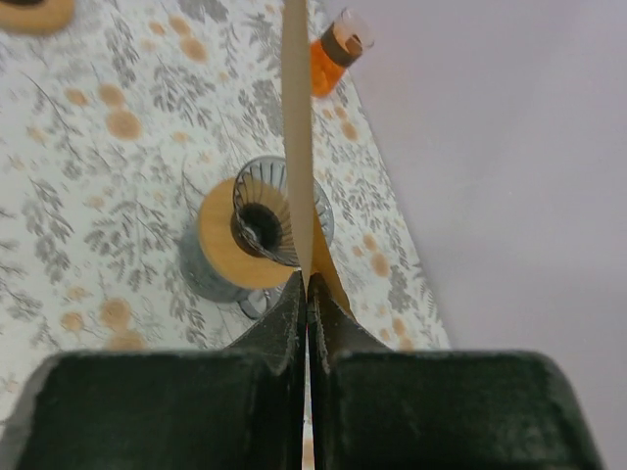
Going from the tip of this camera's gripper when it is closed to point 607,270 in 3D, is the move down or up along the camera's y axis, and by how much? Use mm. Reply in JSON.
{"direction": "down", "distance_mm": 30}

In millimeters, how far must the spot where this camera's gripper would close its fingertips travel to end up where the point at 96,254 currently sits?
328

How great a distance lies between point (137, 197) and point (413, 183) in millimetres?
488

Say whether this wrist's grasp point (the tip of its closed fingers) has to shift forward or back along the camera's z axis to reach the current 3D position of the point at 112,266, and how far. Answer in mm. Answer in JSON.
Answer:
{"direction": "forward", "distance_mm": 249}

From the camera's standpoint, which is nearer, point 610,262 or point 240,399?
point 240,399

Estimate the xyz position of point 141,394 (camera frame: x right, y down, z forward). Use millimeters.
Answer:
(-14, 13, 32)

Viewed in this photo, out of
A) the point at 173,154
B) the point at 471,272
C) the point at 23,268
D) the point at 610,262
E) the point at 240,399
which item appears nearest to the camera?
the point at 240,399

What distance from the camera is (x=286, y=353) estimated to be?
7.5 cm

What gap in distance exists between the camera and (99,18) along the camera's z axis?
48.1 cm

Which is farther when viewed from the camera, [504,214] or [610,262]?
[504,214]

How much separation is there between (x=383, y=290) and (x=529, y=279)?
0.227m

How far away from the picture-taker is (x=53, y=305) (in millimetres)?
356

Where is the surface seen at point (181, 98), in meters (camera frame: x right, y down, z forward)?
(-0.177, -0.187, 0.518)

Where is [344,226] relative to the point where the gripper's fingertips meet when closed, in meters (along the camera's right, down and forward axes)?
(0.055, -0.033, 0.482)

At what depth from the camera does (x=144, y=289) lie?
0.410 m

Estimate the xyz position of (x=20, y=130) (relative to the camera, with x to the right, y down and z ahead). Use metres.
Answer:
(-0.297, -0.108, 0.386)

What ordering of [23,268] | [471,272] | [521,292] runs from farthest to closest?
[471,272], [521,292], [23,268]

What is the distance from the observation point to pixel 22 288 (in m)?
0.346

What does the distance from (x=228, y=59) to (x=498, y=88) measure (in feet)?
1.381

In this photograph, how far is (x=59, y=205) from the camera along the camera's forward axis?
1.267ft

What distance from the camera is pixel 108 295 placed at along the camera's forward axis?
0.387m

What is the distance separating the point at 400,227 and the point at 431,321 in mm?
180

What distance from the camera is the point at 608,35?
0.485 m

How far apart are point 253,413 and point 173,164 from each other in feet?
1.597

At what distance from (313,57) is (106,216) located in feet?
1.426

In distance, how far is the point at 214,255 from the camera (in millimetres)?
355

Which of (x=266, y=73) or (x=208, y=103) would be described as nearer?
(x=208, y=103)
